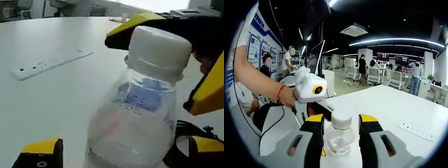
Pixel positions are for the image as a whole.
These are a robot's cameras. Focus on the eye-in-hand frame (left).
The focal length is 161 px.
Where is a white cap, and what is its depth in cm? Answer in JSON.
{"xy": [158, 49], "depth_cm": 6.9}
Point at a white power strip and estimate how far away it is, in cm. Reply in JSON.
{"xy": [49, 65], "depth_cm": 39.1}
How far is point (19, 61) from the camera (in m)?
0.365
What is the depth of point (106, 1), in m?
2.685
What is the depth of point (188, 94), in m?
0.431
